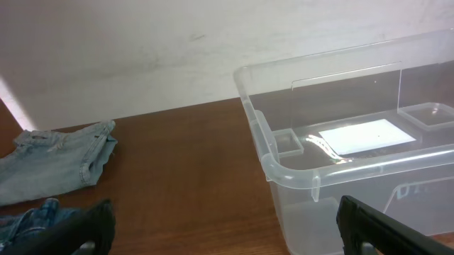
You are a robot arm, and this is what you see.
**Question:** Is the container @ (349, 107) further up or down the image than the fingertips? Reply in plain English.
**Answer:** The container @ (349, 107) is further up in the image.

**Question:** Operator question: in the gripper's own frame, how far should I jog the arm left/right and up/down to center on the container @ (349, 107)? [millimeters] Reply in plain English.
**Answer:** Aligning the claw with the container @ (349, 107) in the gripper's frame takes 229 millimeters to the right and 82 millimeters down.

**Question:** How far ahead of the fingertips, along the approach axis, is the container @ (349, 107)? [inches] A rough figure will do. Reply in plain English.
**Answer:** The container @ (349, 107) lies ahead of the gripper tips, along the gripper axis, by 13 inches.

